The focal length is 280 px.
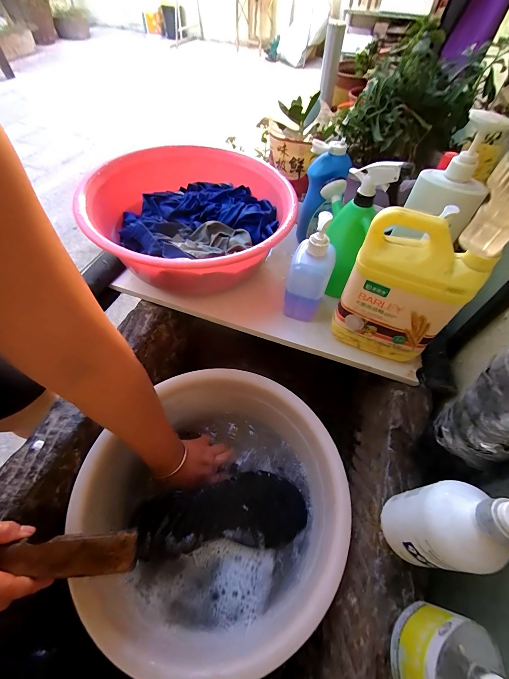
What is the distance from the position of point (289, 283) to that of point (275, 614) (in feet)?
1.533

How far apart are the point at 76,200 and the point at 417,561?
66.6cm

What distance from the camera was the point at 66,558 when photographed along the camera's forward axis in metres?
0.313

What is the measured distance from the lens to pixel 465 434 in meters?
0.290

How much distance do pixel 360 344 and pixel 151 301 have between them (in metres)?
0.391

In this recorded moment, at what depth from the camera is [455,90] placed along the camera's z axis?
56.6 cm

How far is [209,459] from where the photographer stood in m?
0.490

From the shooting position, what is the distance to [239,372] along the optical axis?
49.9 cm

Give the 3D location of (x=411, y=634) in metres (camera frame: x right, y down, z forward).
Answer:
(0.152, 0.285, 0.262)

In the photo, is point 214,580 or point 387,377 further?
point 387,377

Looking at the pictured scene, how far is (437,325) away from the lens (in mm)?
388

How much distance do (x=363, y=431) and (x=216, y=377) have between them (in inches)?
11.02

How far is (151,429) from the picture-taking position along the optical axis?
384mm

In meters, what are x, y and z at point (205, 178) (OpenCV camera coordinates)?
(-0.106, -0.349, 0.636)

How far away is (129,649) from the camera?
301 millimetres

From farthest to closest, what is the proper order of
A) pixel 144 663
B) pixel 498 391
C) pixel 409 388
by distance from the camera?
pixel 409 388, pixel 144 663, pixel 498 391

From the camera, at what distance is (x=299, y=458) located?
507mm

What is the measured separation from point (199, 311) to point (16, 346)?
297mm

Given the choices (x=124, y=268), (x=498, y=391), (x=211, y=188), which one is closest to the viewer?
(x=498, y=391)

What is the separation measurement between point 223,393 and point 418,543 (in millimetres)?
346

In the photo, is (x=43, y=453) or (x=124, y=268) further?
(x=124, y=268)

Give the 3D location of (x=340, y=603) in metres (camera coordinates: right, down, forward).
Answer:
(0.111, 0.338, 0.349)

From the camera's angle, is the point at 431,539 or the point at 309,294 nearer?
the point at 431,539
